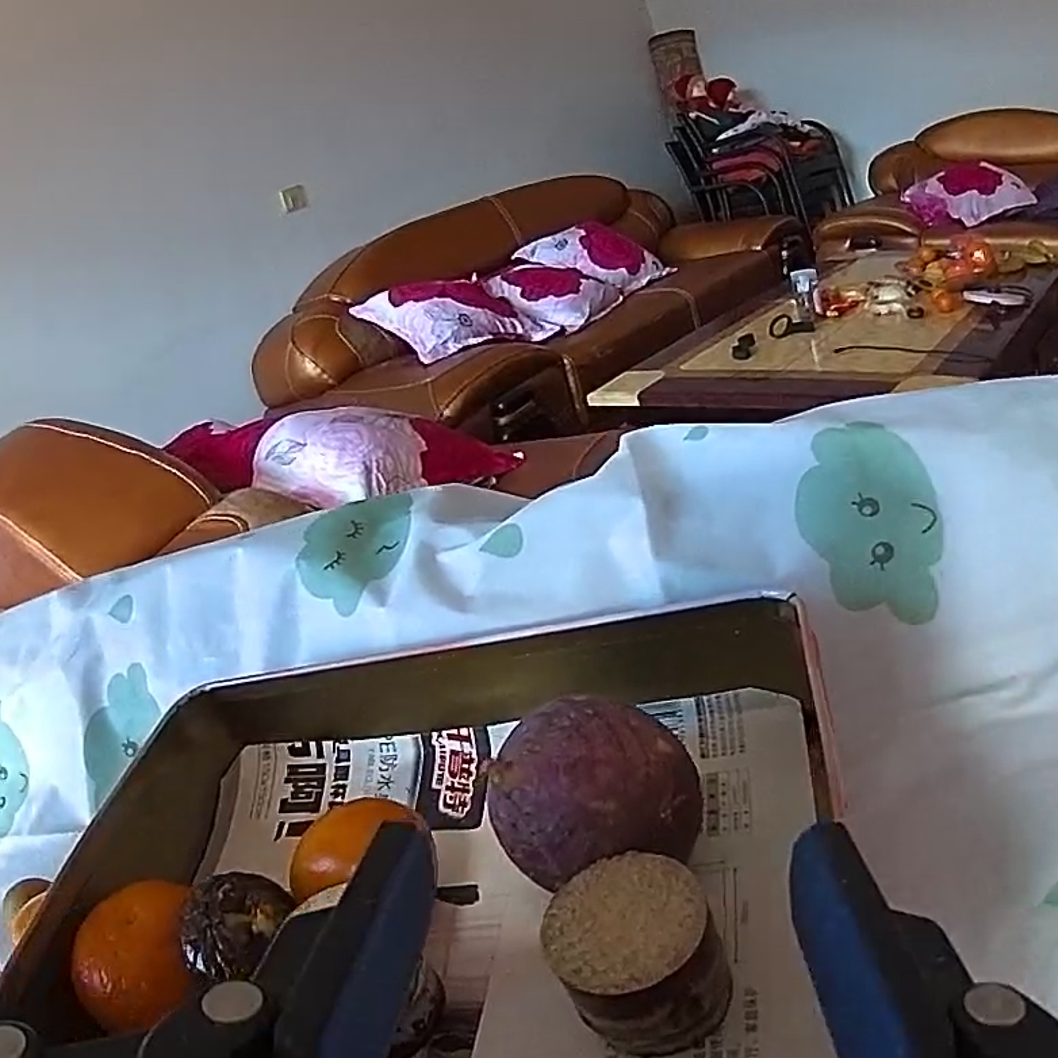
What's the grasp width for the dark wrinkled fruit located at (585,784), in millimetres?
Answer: 47
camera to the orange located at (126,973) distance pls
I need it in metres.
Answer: 0.17
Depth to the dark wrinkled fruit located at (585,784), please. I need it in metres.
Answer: 0.17
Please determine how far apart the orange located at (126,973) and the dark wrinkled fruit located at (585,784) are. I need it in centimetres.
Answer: 13
